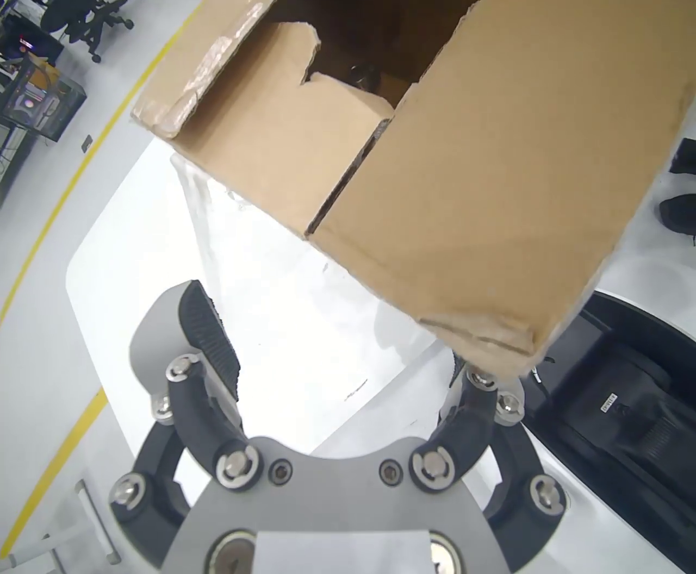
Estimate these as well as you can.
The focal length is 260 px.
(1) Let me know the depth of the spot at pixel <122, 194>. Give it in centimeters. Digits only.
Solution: 48.2
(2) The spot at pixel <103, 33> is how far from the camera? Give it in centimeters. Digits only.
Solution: 191.3
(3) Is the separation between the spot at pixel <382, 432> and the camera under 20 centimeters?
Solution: No.
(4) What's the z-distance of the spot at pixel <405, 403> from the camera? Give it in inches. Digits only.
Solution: 11.2
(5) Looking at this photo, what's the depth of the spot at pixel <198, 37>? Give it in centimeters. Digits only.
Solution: 20.6
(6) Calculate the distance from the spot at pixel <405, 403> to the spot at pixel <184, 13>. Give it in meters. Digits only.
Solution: 2.594
